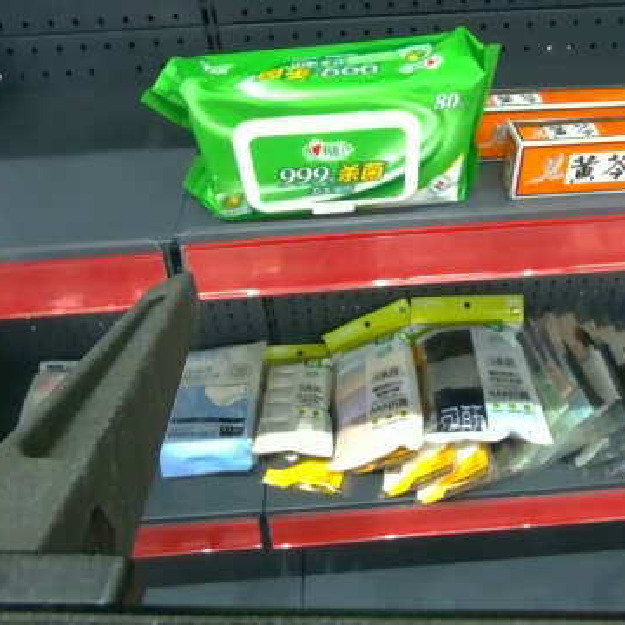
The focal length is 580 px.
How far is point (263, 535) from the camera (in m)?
0.707
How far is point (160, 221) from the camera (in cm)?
41.4
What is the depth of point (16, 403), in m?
0.810
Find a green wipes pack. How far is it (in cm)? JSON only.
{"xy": [330, 124], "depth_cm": 34.1}
